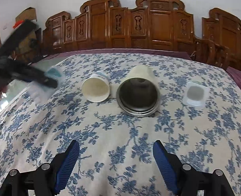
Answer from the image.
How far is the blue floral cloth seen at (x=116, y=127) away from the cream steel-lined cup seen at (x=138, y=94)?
~8.7 centimeters
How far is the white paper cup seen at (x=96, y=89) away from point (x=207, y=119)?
~29.2 centimeters
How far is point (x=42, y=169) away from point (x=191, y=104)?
~32.3 centimeters
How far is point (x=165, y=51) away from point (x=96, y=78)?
~102.2 centimeters
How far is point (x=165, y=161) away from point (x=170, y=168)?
~1.0 centimeters
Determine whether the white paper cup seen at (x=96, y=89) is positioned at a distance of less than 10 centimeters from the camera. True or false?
false
